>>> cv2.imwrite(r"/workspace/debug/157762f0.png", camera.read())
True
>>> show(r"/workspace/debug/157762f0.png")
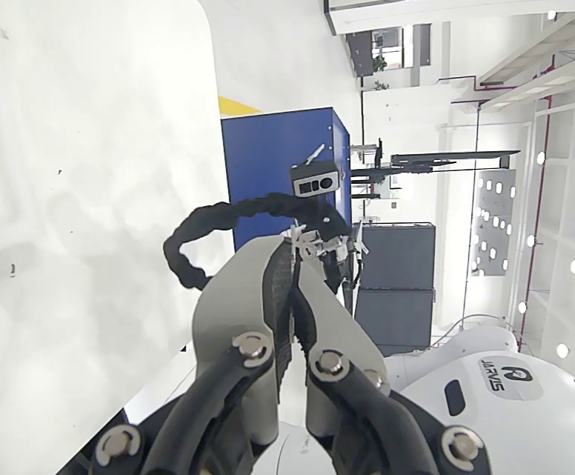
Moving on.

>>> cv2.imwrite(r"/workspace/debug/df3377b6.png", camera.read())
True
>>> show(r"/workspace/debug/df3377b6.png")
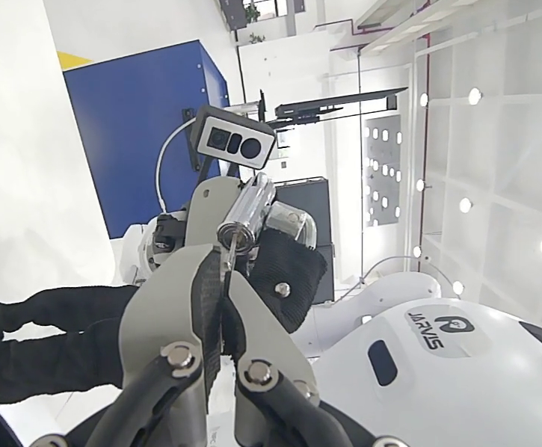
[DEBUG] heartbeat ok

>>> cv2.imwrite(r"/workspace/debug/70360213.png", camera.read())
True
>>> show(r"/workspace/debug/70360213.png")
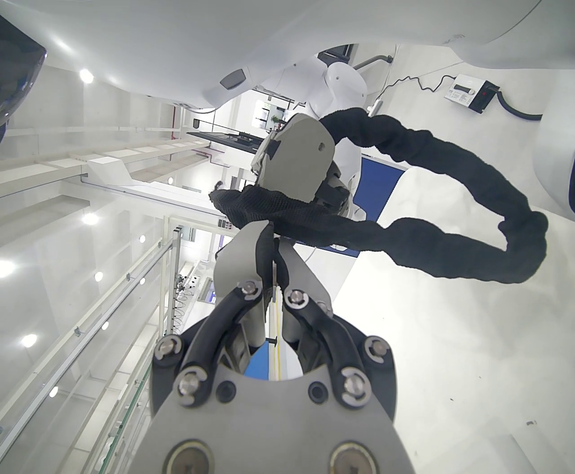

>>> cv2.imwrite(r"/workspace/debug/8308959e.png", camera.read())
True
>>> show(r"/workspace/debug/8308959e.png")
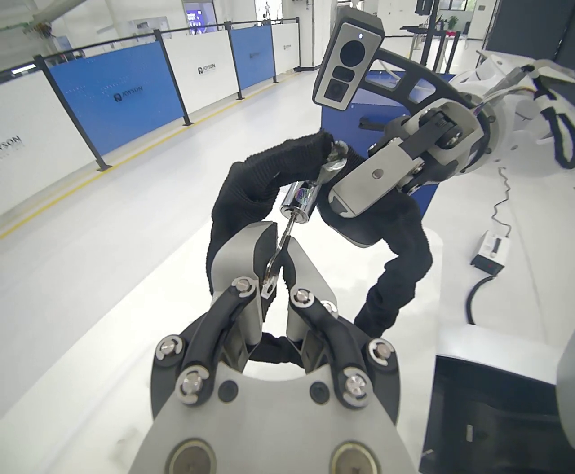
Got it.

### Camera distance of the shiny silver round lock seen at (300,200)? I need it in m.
0.12 metres

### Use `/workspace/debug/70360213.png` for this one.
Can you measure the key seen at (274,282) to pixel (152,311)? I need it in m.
7.55 metres

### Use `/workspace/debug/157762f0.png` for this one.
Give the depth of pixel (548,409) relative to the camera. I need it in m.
0.35 metres

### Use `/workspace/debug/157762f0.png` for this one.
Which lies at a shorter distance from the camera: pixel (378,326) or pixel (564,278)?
Pixel (378,326)

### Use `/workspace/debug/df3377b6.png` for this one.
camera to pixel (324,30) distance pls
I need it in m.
7.21 metres

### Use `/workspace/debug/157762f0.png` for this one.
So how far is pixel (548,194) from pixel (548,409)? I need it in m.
7.45 metres

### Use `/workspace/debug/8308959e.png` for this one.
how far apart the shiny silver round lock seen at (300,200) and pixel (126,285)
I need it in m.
1.53 metres

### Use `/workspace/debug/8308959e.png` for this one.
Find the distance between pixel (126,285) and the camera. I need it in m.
1.30 metres

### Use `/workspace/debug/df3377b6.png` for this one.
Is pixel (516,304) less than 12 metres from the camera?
Yes

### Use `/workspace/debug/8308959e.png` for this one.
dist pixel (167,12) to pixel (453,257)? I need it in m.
5.02 metres

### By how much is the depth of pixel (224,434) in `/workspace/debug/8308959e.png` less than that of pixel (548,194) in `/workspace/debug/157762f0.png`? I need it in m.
6.20 metres

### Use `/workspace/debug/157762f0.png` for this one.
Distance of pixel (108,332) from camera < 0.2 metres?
No

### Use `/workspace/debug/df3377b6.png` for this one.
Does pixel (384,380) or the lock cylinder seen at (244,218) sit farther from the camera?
Pixel (384,380)

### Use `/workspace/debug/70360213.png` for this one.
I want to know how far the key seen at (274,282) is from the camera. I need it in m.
0.12 metres

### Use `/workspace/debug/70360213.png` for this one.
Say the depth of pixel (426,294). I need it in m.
0.41 metres

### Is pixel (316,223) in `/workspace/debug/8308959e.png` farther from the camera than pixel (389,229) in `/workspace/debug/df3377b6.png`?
No

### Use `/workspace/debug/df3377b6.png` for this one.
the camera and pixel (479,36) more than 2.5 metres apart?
Yes

